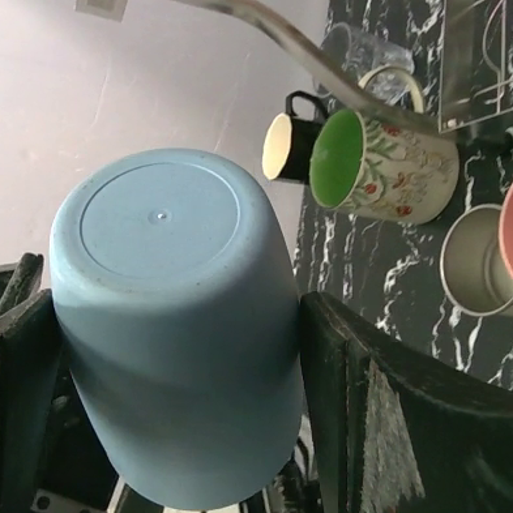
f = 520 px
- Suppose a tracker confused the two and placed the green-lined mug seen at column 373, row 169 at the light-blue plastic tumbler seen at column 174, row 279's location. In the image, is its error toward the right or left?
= left
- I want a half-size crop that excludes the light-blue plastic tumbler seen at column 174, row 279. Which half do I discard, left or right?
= left
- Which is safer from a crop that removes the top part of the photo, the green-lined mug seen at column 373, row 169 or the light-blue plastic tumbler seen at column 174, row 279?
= the light-blue plastic tumbler
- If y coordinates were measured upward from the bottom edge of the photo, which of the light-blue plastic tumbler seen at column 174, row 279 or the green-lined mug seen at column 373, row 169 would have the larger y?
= the green-lined mug
